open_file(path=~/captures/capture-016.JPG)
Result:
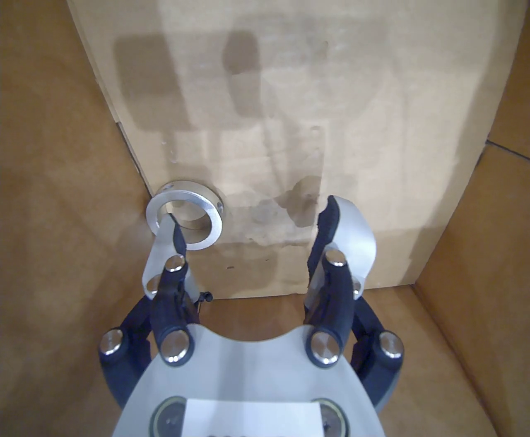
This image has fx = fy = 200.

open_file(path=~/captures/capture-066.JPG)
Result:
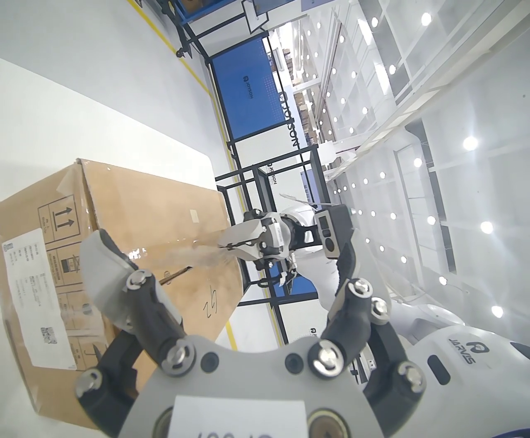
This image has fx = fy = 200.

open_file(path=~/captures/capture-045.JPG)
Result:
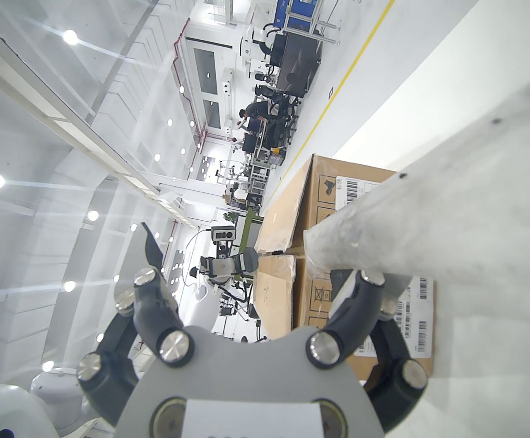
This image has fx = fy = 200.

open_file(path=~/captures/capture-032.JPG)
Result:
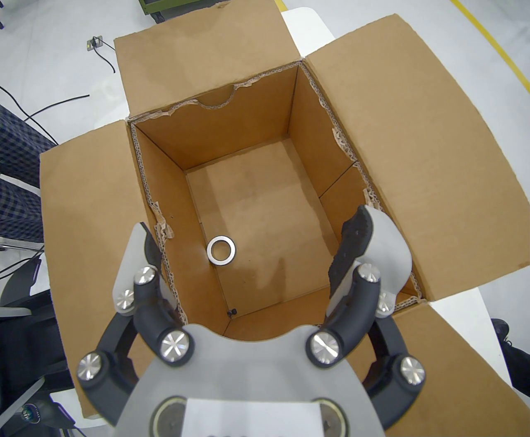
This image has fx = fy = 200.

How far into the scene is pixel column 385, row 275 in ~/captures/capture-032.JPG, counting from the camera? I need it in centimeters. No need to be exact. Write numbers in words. Eight centimetres
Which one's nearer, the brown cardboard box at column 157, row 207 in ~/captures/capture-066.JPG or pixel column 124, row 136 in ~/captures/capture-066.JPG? The brown cardboard box at column 157, row 207 in ~/captures/capture-066.JPG
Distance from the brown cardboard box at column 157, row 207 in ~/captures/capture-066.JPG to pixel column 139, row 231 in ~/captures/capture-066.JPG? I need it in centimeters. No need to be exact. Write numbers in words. Four centimetres
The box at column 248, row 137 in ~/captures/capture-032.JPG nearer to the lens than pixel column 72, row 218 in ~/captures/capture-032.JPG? Nope
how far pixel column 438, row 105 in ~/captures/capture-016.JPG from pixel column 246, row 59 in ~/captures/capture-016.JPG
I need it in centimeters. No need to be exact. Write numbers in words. Ten centimetres
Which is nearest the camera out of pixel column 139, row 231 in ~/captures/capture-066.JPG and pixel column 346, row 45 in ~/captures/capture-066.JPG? Pixel column 139, row 231 in ~/captures/capture-066.JPG
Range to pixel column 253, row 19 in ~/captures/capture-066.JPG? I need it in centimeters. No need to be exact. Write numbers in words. Two hundred twenty-eight centimetres
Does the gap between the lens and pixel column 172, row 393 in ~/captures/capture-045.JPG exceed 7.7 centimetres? Nope
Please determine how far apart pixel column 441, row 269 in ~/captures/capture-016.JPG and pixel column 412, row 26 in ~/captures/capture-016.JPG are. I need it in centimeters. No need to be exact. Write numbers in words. Seventeen centimetres
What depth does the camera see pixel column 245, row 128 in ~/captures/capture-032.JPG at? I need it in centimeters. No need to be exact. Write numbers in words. Thirty-three centimetres
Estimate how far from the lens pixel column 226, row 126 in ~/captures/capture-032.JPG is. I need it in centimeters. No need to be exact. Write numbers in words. Thirty-one centimetres
